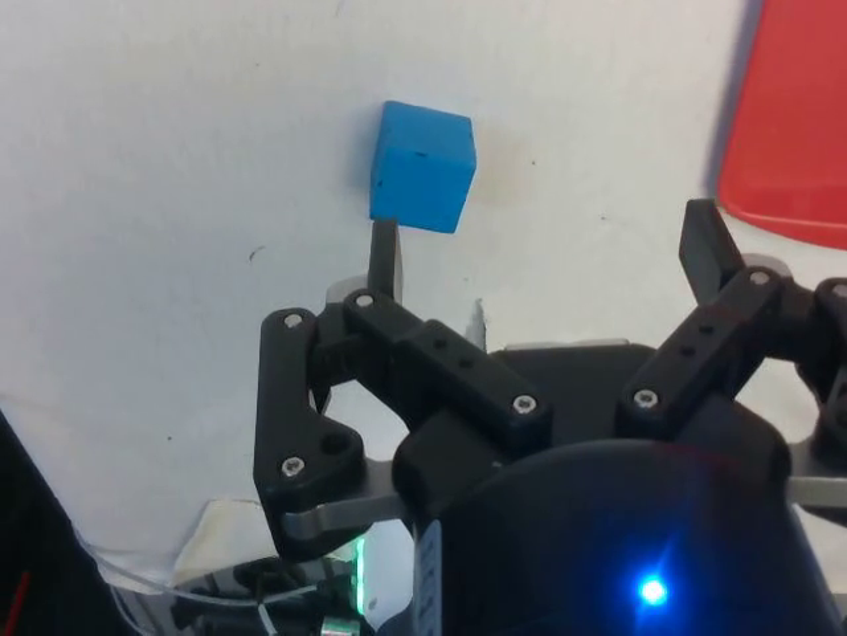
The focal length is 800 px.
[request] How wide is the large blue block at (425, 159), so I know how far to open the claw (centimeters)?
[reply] To grasp the large blue block at (425, 159), the gripper must open about 5.2cm.
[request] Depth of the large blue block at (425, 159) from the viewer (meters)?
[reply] The large blue block at (425, 159) sits 0.421m from the camera.
